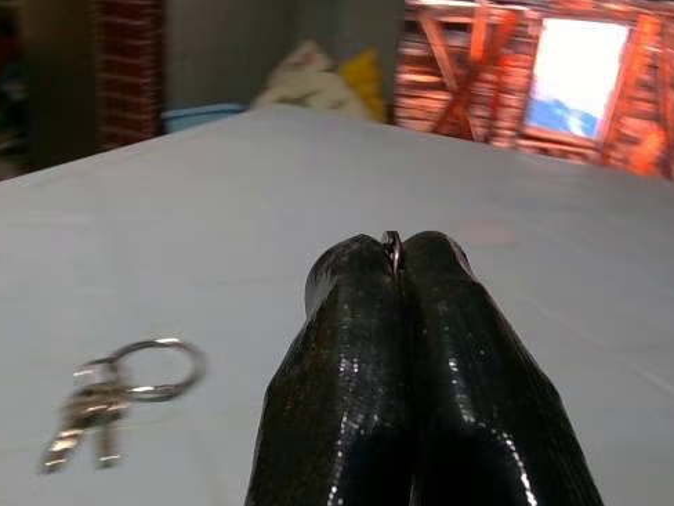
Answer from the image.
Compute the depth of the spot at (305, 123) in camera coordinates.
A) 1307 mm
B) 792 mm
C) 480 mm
B
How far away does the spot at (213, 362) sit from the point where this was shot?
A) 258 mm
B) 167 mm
A
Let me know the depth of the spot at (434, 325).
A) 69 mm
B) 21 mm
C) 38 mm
A
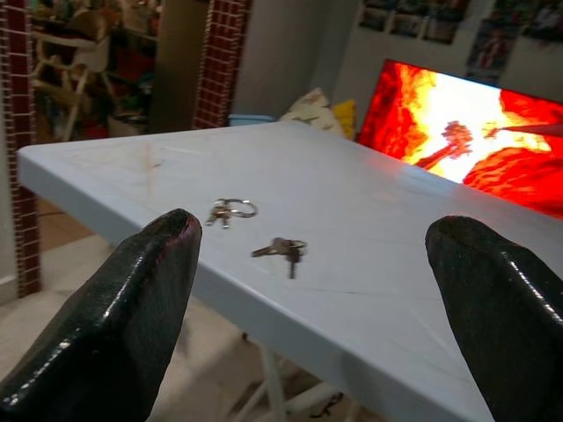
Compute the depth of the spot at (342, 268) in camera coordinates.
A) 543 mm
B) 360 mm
B
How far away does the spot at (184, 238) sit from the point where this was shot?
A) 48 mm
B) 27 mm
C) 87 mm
C
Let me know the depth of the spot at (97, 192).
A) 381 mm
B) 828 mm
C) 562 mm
A
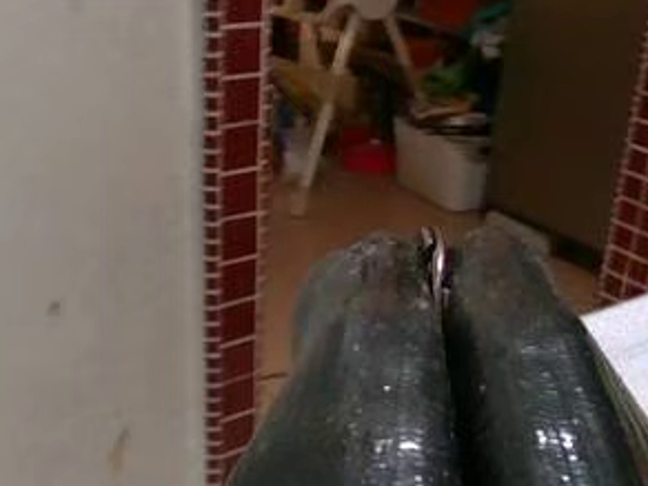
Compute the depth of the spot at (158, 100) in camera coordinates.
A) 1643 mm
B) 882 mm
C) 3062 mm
B
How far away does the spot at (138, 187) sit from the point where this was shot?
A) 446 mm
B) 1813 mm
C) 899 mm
C
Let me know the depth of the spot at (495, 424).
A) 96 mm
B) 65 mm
B
